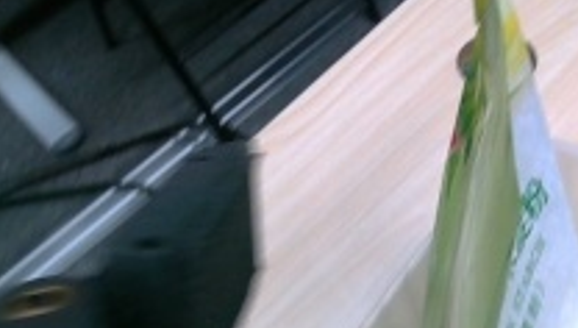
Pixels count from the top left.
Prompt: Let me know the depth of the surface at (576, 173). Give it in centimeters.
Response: 22.4

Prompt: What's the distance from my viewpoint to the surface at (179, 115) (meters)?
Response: 1.334

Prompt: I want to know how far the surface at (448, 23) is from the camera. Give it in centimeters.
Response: 39.6

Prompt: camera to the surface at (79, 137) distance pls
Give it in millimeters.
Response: 1369

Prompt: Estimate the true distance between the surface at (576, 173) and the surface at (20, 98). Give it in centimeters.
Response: 140.7

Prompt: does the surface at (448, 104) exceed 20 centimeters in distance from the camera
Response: yep

